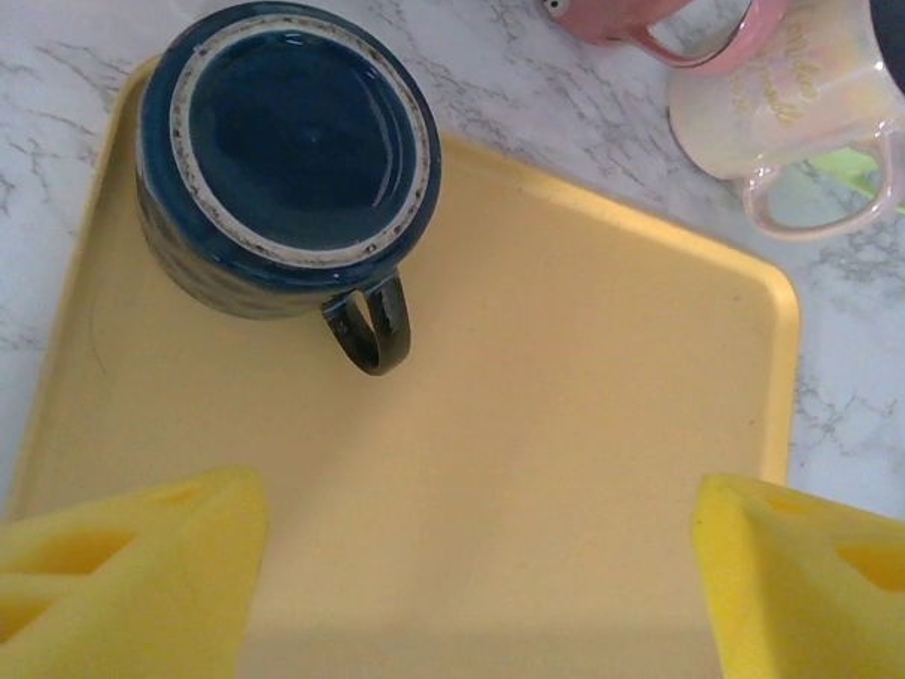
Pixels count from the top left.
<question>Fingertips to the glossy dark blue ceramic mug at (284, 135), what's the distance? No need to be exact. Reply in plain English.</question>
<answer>roughly 12 centimeters</answer>
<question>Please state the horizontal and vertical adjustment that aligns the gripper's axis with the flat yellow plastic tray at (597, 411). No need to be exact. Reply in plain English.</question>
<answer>Aligning the claw with the flat yellow plastic tray at (597, 411) in the tool frame takes 6 centimeters to the right and 12 centimeters down.</answer>
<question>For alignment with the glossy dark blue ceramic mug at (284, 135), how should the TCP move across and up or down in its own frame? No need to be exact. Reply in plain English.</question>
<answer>It's 5 centimeters to the left and 4 centimeters up.</answer>
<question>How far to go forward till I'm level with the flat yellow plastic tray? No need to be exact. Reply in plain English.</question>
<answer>Roughly 17 centimeters ahead of the tips.</answer>
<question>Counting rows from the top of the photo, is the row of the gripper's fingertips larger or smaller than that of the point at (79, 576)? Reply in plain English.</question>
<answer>The row number is smaller for the gripper's fingertips.</answer>
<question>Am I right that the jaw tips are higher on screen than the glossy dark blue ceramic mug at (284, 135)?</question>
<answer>No.</answer>
